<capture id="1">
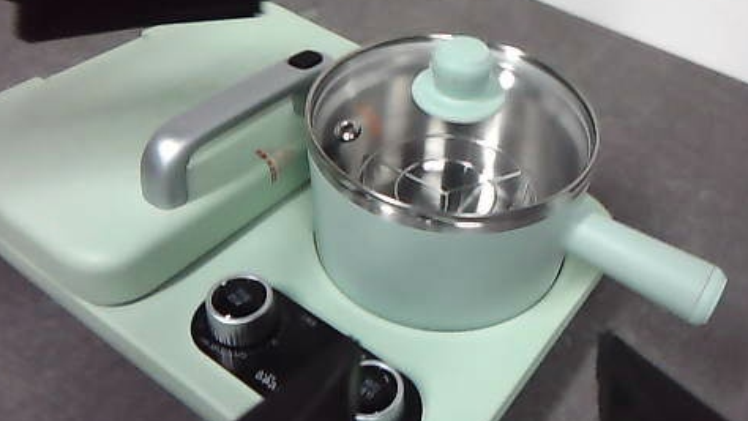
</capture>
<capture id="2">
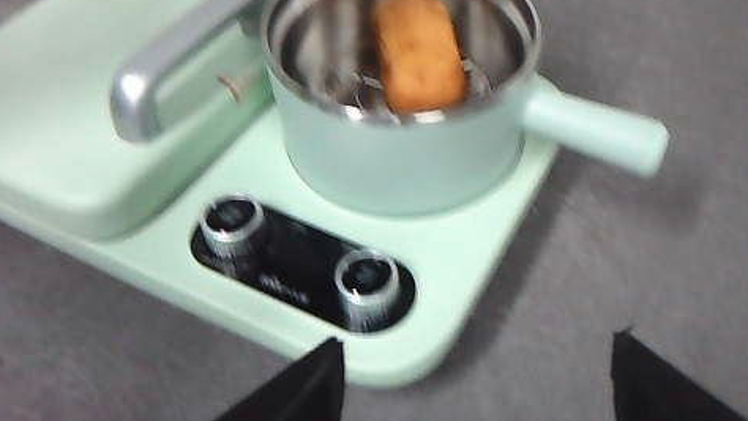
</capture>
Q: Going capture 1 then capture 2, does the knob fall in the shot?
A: no
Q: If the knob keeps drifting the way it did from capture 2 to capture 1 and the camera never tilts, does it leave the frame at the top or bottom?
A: bottom
